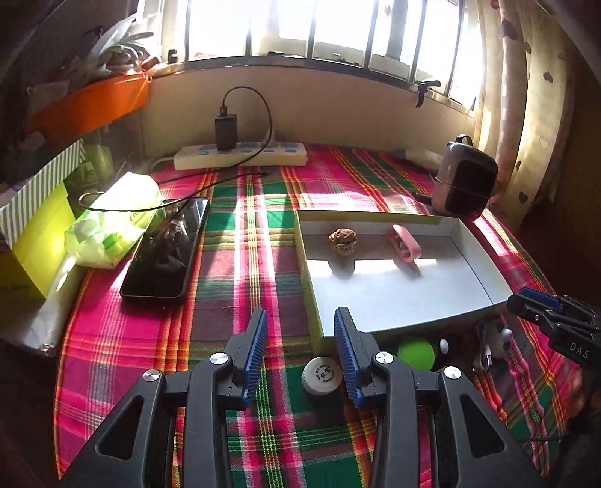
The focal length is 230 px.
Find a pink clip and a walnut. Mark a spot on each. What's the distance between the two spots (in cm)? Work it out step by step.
Pink clip: pixel (403, 243), depth ≈ 25.4 cm
Walnut: pixel (343, 239), depth ≈ 23.3 cm
Offset in the image plane ≈ 7.8 cm
Depth offset = 25.4 - 23.3 = 2.1 cm
Total distance = √(offset in the image plane² + depth offset²) = √(7.8² + 2.1²) = 8.1 cm
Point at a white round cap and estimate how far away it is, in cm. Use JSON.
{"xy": [322, 373], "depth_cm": 14.2}
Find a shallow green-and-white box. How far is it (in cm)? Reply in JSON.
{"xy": [453, 287], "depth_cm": 23.0}
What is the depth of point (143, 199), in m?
0.238
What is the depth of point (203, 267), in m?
0.221
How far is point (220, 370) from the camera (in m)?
0.070
